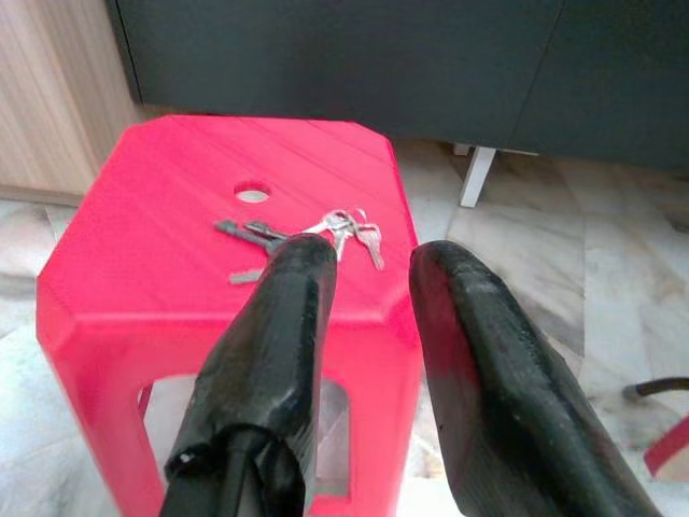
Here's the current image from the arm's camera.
Of the pair the surface at (538, 282) and the surface at (376, 273), the one farther out is the surface at (538, 282).
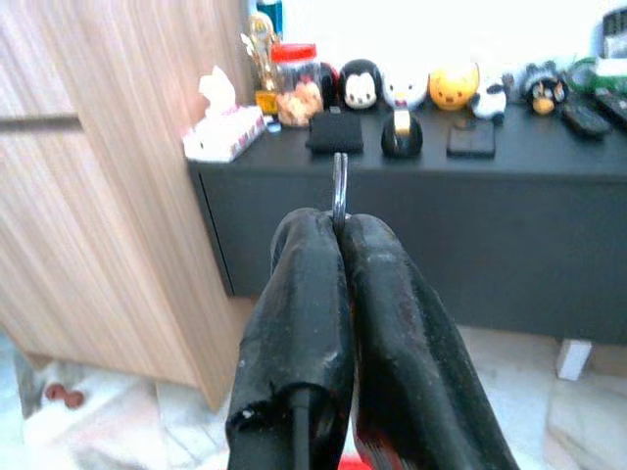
Of the pair the surface at (85, 384) and the surface at (520, 433), the one farther out is the surface at (85, 384).
